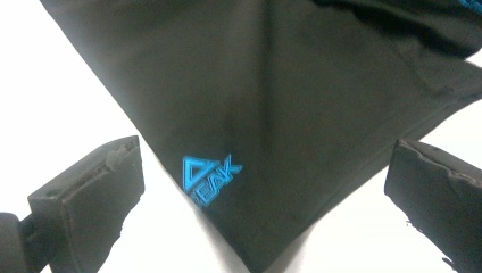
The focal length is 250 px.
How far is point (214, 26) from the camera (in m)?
0.181
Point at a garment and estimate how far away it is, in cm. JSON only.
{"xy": [272, 92], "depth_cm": 15.7}
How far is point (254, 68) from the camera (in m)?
0.165
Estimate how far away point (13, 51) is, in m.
0.167
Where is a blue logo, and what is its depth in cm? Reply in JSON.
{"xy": [206, 175], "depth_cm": 12.9}
